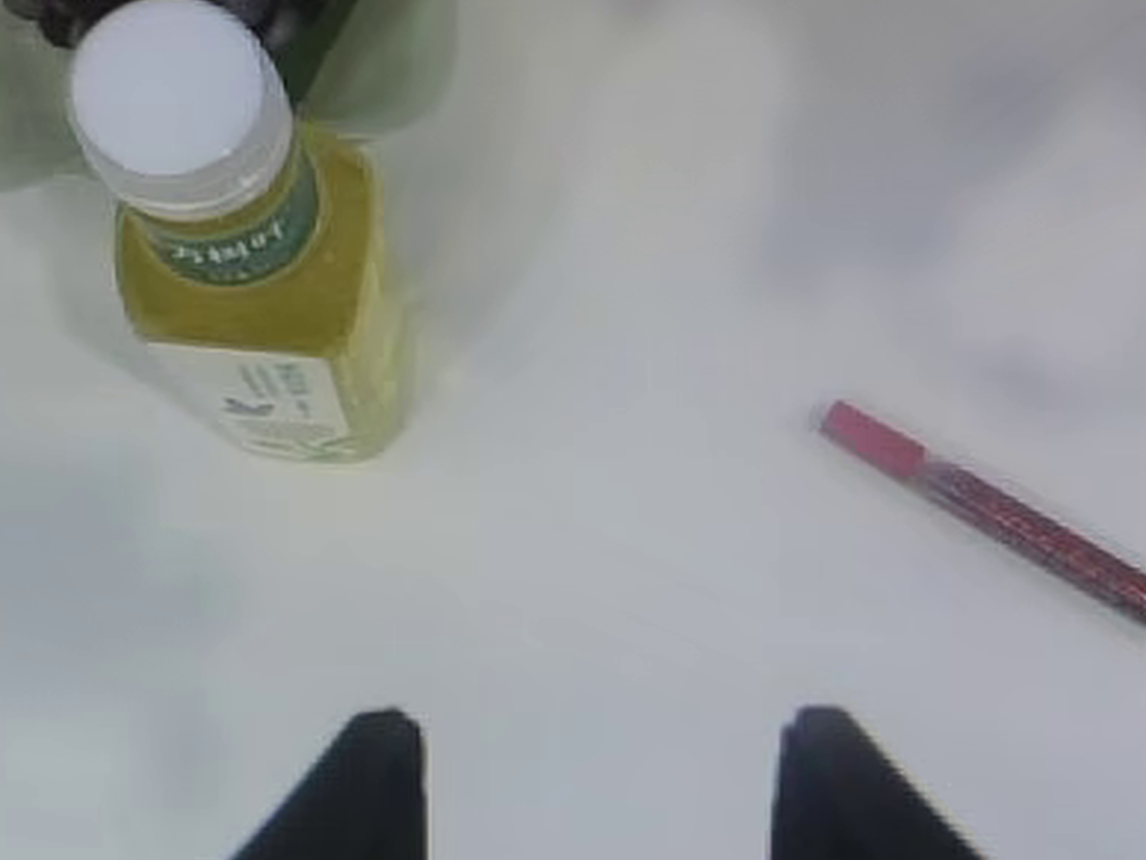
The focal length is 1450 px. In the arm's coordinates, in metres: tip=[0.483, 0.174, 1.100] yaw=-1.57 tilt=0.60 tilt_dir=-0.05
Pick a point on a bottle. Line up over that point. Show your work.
Bottle: at (249, 246)
Going straight down, the gripper lands at: (550, 782)
Error right in the picture ≈ -0.069 m
Error up in the picture ≈ 0.113 m
Picture right, in the arm's axes = (cos(yaw), sin(yaw)) = (cos(-1.57), sin(-1.57)) = (0.001, -1.000)
Picture up, in the arm's axes = (-sin(yaw), cos(yaw)) = (1.000, 0.001)
Move = error right × picture right + error up × picture up = -0.069 × (0.001, -1.000) + 0.113 × (1.000, 0.001) = (0.113, 0.069) m
Goal = tip + move = (0.483, 0.174) + (0.113, 0.069) = (0.596, 0.243) m
Distance to move = √(0.113² + 0.069²) = 0.132 m
Lined up before the move (within 0.02 m)? 0.132 ≥ 0.02, so no
